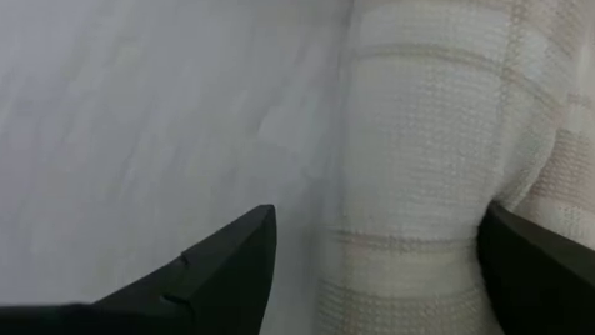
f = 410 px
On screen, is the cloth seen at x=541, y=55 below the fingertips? no
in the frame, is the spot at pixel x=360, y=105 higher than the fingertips yes
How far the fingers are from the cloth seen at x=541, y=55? about 2.3 in
